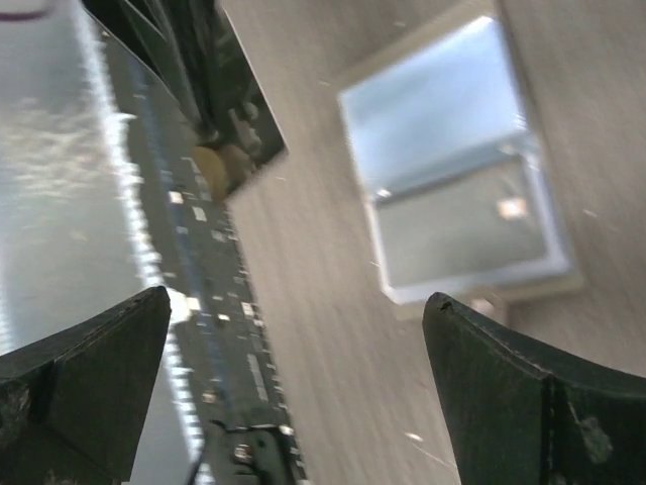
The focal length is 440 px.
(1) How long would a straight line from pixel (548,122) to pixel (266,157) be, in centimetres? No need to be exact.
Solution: 15
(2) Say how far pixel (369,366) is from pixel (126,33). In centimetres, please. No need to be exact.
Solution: 23
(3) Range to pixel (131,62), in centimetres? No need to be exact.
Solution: 39
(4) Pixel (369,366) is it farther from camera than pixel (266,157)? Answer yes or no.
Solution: Yes
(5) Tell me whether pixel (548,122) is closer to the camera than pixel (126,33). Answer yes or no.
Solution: No
